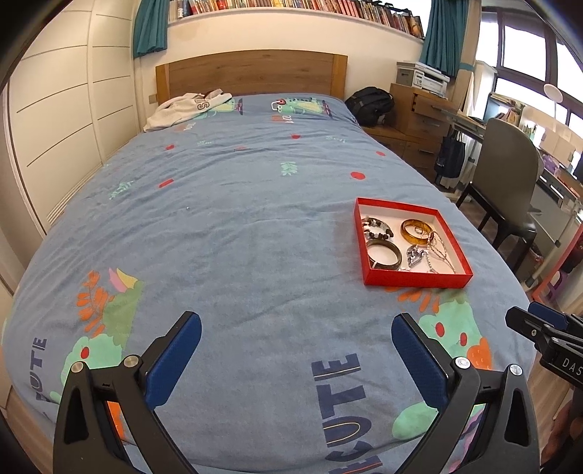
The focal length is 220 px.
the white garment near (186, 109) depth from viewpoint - 1.109 meters
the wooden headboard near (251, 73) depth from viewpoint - 1.328 meters
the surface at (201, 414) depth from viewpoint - 0.190 meters
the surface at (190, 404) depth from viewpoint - 0.196 meters
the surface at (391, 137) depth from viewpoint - 1.514 meters
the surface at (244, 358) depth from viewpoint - 0.248 meters
